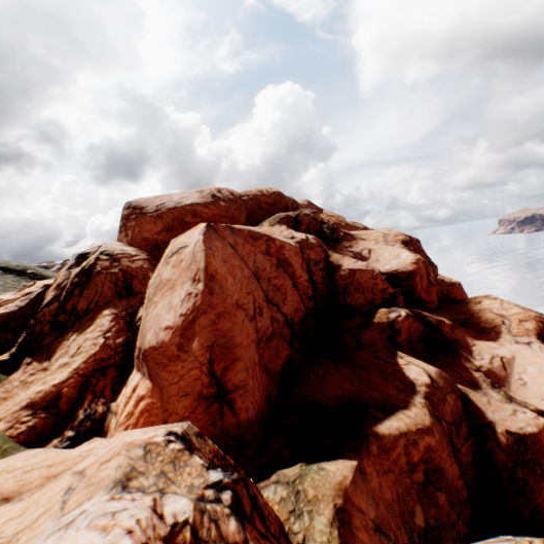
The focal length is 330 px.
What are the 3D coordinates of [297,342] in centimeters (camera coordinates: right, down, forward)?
(203, 538, 2549)

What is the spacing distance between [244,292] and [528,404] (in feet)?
64.9

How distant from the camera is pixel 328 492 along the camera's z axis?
11150 millimetres

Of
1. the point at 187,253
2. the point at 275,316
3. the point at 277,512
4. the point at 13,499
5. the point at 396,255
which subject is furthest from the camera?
the point at 396,255

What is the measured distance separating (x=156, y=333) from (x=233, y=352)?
184 inches

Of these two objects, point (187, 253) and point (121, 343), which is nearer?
point (187, 253)

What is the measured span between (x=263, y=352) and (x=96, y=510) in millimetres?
13090

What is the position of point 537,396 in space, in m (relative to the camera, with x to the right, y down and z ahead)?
(17.87, 8.33, 21.62)

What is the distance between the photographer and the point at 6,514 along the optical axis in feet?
35.0

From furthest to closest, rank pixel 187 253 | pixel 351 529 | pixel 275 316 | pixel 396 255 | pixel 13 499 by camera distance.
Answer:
1. pixel 396 255
2. pixel 275 316
3. pixel 187 253
4. pixel 13 499
5. pixel 351 529

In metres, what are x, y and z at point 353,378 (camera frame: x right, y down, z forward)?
(4.92, 6.36, 19.84)

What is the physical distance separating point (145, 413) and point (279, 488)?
29.1 ft

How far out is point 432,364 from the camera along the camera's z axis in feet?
78.0

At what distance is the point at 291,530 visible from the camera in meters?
11.4

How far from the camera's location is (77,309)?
27836 mm

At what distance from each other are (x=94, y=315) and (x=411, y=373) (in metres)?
23.6

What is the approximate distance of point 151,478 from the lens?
9.13 m

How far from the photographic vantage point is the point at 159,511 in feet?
26.0

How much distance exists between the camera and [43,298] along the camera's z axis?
110 ft

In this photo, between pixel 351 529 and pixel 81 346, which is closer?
pixel 351 529

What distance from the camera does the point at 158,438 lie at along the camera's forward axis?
1062 cm

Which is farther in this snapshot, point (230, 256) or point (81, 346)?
point (81, 346)

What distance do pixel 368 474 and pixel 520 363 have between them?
18745 mm
